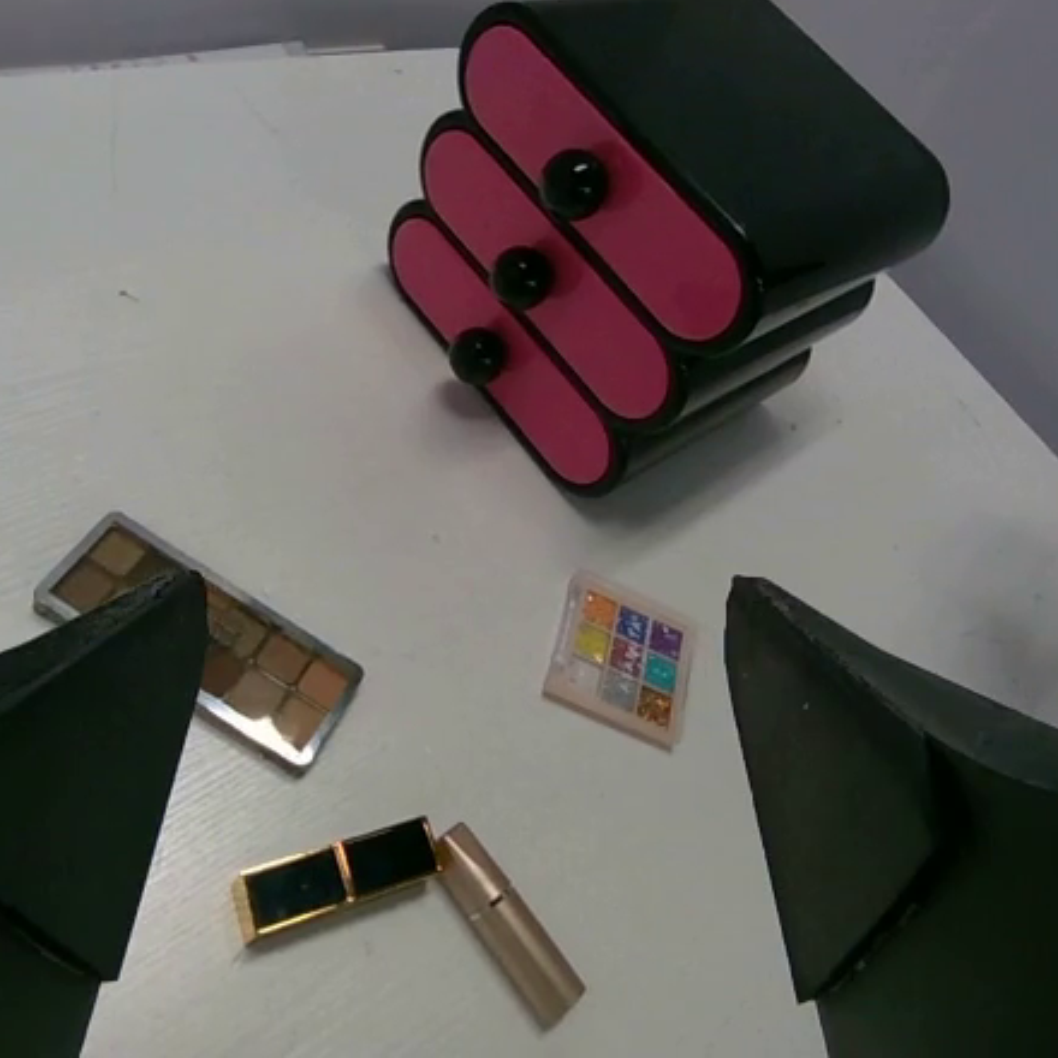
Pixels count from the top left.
**Question:** Measure the gold tube at (503, 924) for me, longest side. Roughly is fine.
**Answer:** Approximately 8 cm

**Question:** How much jaw opening does the gold tube at (503, 924) require? Roughly is fine.
**Answer:** Approximately 2 cm

**Question:** What's the depth to the pink drawer at (669, 258)? Roughly is fine.
**Answer:** Approximately 41 cm

**Question:** Quick check: how far is the pink drawer at (669, 258) from the gold tube at (503, 924)? Roughly is fine.
**Answer:** Approximately 28 cm

**Question:** Estimate the camera's range to the gold tube at (503, 924). Roughly is fine.
**Answer:** Approximately 36 cm

